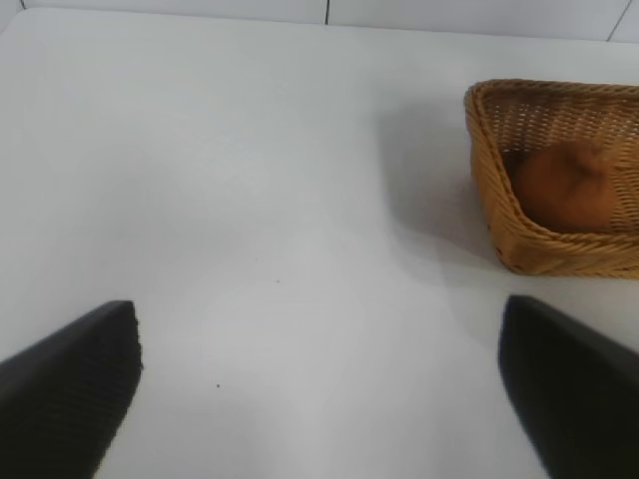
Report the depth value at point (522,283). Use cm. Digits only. 43.4
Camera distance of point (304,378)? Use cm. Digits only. 37.1
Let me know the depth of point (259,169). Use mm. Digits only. 500
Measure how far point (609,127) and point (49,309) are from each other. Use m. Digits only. 0.514
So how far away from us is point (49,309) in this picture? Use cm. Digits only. 39.3
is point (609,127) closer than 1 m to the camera yes
